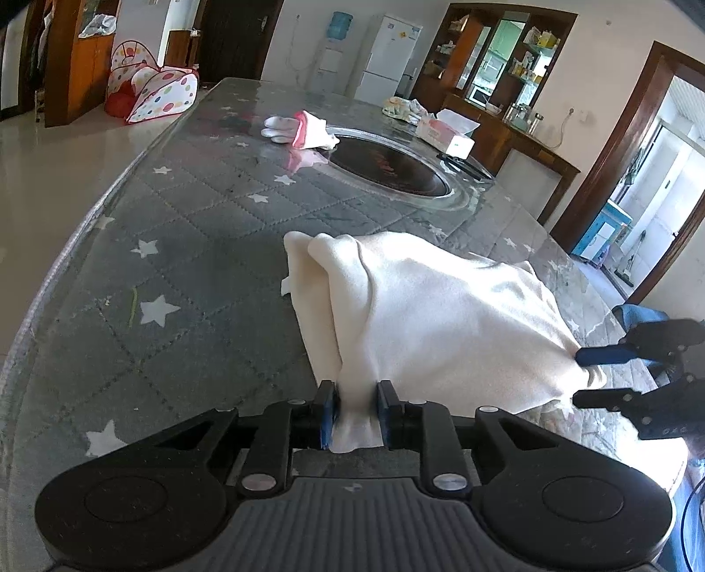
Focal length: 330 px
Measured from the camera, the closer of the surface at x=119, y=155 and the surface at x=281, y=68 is the surface at x=119, y=155.
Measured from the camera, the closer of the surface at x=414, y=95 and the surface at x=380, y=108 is the surface at x=380, y=108.
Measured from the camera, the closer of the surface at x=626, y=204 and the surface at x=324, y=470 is the surface at x=324, y=470.
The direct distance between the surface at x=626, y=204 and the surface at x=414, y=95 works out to 3.0 m.
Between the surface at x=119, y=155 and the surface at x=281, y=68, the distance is 2.8 m.
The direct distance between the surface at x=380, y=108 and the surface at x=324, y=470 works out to 1.0 m.
